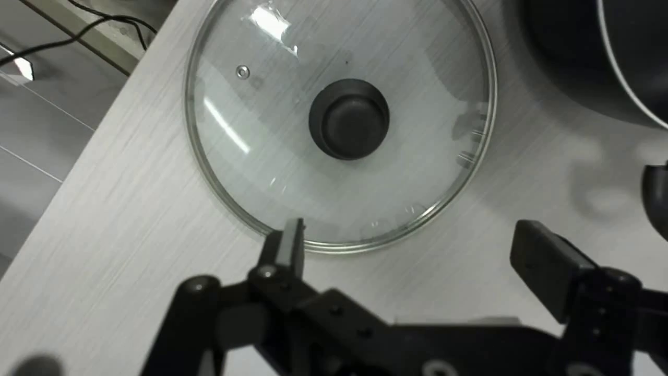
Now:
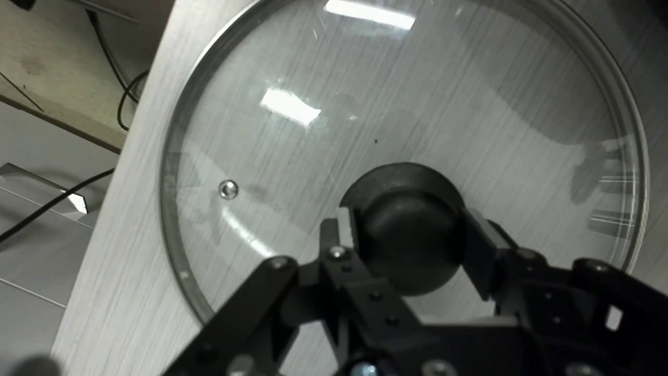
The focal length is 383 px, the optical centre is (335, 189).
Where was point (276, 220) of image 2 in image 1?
[266, 102]
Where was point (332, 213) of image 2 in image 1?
[307, 104]
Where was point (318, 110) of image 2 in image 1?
[312, 33]
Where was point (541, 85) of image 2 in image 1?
[451, 53]
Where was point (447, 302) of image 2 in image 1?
[365, 181]
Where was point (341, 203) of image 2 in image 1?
[316, 98]
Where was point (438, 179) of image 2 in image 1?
[379, 95]
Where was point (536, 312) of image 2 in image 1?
on the gripper
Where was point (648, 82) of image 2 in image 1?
[509, 68]
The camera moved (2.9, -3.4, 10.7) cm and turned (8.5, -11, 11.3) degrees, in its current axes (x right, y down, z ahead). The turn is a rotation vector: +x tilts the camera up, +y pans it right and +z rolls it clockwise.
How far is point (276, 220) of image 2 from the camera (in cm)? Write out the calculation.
In image 1: (266, 102)
Lens distortion: small
Without the rotation = (266, 102) rotated by (-8.5, 11, -11.3) degrees = (331, 169)
Shift in x = 331 - 276 = 55 px
Pixels from centre = 331 - 335 = -4 px
Depth = (focal length * move right - pixels from centre * move ahead) / shift = (383 * 2.9 - (-4) * 10.7) / 55 = (1110.7 - (-42.8)) / 55 = 1153.5 / 55 = 21.0 cm
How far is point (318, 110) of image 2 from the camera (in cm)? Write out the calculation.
In image 1: (312, 33)
Lens distortion: small
Without the rotation = (312, 33) rotated by (-8.5, 11, -11.3) degrees = (361, 96)
Shift in x = 361 - 318 = 43 px
Pixels from centre = 361 - 335 = 26 px
Depth = (focal length * move right - pixels from centre * move ahead) / shift = (383 * 2.9 - 26 * 10.7) / 43 = (1110.7 - 278.2) / 43 = 832.5 / 43 = 19.4 cm
